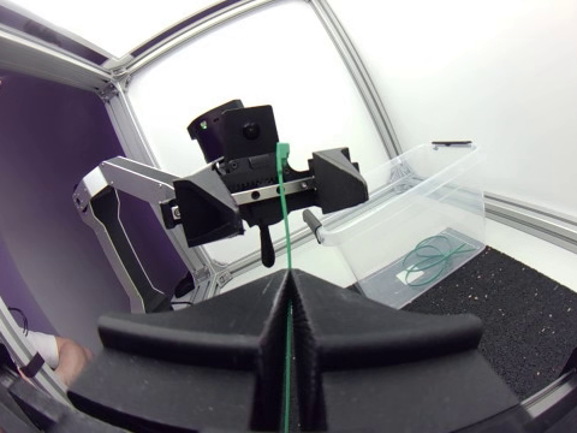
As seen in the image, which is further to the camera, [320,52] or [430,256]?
[320,52]

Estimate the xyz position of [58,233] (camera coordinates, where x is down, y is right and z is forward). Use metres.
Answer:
(0.116, -1.269, 1.110)

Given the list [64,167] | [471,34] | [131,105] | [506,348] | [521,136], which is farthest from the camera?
[64,167]

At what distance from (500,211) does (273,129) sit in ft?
1.565

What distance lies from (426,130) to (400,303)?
477 millimetres

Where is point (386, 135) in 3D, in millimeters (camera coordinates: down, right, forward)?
(-257, 313, 806)

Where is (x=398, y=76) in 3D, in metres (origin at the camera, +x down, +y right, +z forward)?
(-0.368, 0.291, 0.614)

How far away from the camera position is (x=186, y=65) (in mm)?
724

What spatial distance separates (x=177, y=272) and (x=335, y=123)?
1.394 metres

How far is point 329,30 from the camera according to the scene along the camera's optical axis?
71.7 cm

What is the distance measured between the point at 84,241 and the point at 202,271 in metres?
1.021

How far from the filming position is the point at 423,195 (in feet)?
1.033

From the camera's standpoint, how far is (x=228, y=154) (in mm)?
226

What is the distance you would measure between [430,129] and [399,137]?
195 millimetres

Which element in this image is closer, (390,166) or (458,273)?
(458,273)

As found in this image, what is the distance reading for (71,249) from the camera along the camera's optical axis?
1178mm

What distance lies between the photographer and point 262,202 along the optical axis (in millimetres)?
215

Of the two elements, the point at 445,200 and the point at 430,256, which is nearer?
the point at 445,200

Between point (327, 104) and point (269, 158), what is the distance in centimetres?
67.0

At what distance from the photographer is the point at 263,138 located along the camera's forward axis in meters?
0.226

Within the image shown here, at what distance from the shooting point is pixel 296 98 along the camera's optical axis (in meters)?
0.786

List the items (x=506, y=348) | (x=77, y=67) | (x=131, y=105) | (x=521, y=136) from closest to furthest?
(x=506, y=348), (x=521, y=136), (x=77, y=67), (x=131, y=105)

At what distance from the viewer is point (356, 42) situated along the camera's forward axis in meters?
0.707
